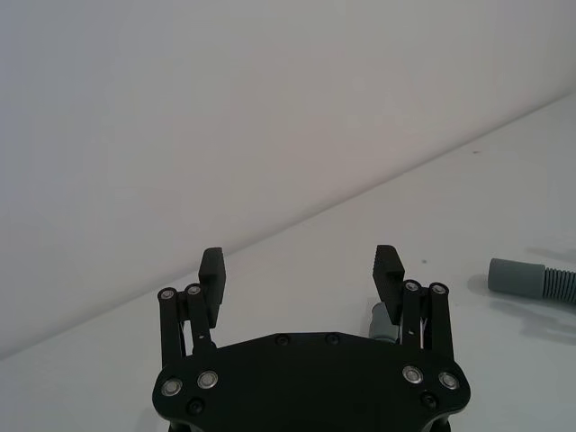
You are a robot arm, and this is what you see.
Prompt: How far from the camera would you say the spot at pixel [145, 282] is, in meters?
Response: roughly 0.358 m

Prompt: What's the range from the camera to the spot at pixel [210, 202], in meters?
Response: roughly 0.360 m

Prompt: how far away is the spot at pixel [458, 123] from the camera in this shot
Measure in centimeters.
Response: roughly 54.9 cm

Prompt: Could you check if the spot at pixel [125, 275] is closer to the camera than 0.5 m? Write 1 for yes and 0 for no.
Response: 1

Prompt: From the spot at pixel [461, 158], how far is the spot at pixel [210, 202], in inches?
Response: roughly 14.6 in

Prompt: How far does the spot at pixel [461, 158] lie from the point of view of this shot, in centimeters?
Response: roughly 51.1 cm

